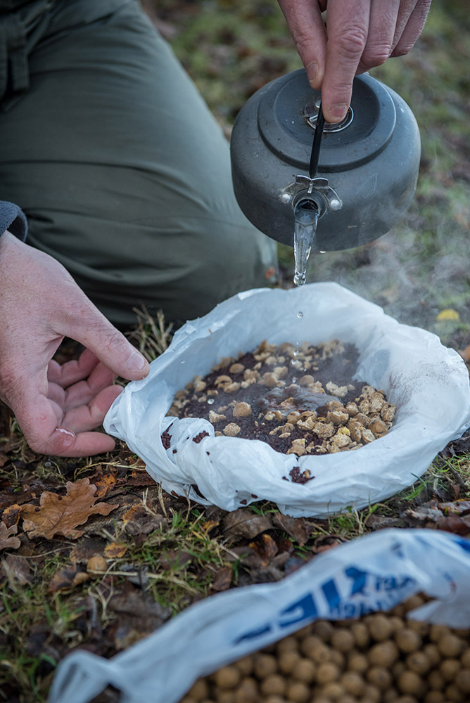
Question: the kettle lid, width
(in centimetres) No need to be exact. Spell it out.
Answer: Eleven centimetres

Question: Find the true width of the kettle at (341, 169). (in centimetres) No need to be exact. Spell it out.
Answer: Fifteen centimetres

